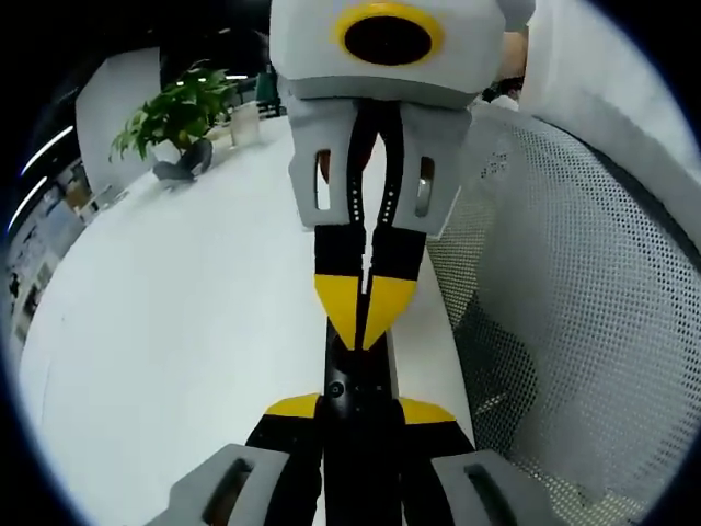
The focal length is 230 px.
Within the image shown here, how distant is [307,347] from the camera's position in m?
0.154

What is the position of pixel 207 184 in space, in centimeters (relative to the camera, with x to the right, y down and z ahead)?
(-31.8, -19.7, 36.9)

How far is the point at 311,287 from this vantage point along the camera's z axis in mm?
190

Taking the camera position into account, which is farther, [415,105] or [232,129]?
[232,129]

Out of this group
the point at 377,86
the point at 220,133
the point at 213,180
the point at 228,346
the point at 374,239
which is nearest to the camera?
the point at 377,86

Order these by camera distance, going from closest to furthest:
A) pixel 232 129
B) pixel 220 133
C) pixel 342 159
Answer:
pixel 342 159
pixel 232 129
pixel 220 133

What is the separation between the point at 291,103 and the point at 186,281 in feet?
0.679

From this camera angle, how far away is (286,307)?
0.176m

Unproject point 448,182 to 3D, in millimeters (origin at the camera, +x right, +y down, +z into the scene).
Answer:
(40, -46, 96)

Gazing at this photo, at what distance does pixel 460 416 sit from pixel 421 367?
43 millimetres

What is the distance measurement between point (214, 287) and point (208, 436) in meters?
0.135

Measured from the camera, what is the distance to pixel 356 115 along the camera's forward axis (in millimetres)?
84

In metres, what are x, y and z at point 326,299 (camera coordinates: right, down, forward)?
(-0.019, 0.010, 0.123)

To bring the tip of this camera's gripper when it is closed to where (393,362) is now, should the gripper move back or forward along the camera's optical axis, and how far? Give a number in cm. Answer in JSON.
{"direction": "forward", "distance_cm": 2.1}

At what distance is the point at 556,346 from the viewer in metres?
0.106

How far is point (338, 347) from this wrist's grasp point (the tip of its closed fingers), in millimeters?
21

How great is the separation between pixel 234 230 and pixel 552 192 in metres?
0.322

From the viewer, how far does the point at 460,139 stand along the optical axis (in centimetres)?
8.5

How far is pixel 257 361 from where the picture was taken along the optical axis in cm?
14.4

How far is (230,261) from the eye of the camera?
212 millimetres

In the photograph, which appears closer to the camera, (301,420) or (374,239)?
(301,420)

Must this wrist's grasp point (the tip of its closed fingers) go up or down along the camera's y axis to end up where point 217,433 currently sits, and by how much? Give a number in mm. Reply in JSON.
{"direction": "down", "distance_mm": 49}

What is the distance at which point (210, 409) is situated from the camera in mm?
115

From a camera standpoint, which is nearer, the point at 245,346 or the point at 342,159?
the point at 342,159

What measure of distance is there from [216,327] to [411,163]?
0.181 meters

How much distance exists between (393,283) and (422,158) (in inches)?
2.55

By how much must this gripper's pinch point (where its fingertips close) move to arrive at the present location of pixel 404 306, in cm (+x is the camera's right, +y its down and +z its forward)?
(2.6, -3.6, 0.2)
